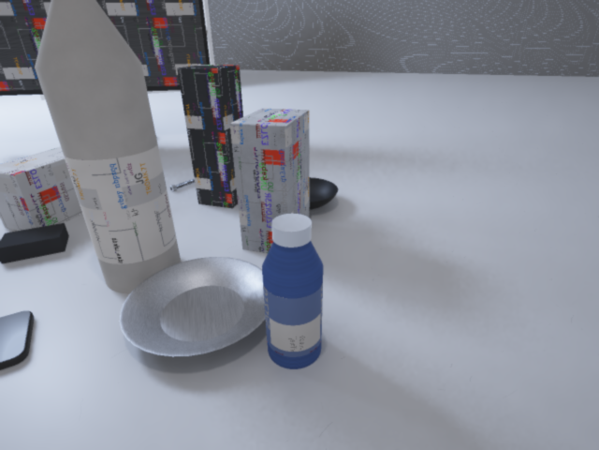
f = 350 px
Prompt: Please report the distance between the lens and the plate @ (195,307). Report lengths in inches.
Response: 14.6

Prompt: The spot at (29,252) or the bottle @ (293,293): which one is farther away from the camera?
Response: spot at (29,252)

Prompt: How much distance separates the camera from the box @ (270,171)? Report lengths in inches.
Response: 16.3

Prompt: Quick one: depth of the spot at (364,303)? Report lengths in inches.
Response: 14.9

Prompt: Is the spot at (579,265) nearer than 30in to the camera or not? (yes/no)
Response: Yes

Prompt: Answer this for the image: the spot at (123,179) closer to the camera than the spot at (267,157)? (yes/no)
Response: Yes

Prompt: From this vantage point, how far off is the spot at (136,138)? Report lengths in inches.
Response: 13.3

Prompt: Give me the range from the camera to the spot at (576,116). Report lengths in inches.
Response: 48.9

